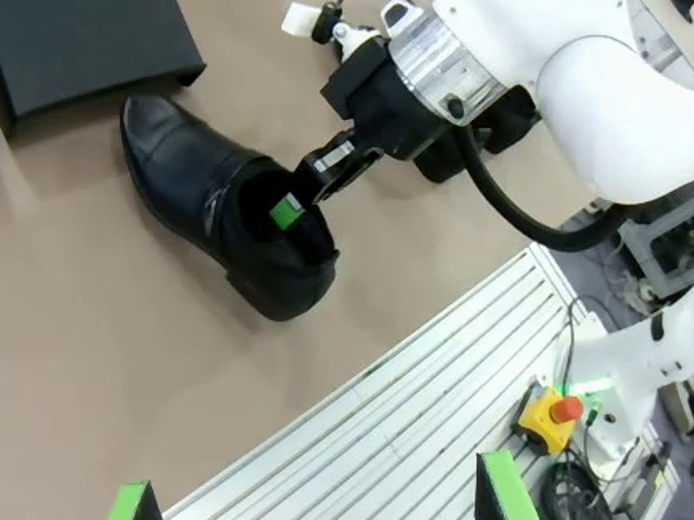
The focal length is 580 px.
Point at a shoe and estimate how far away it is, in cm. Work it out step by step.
Position in the image: (208, 188)
Edges: (187, 239), (263, 155)
Size in pixels = √((263 - 187)² + (239 - 155)²) = 113 px
Actual size ≈ 10.2 cm
Distance from the camera = focal length · actual size / size in pixels = 580 · 10.2 / 113 = 52.4 cm
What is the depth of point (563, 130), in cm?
36.9
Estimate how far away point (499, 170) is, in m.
0.835
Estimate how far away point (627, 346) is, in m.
0.838
